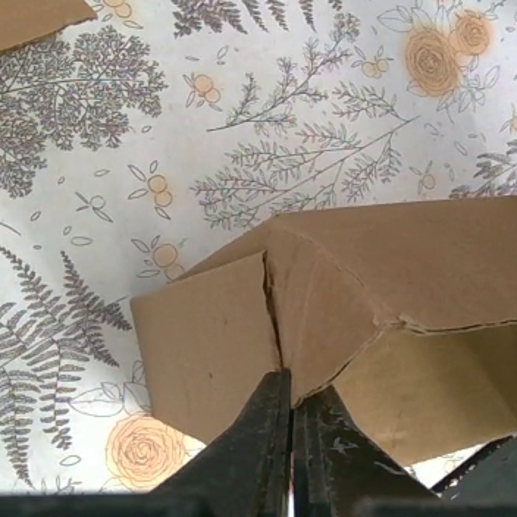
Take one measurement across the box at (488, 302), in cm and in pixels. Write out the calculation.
Physical span: about 6.9 cm
Endpoints: (480, 199), (499, 434)
Apparent span = sqrt((499 - 480)^2 + (434 - 199)^2) = 236 px
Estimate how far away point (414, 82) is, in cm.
39.3
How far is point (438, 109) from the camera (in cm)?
40.1
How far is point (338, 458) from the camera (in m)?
0.091
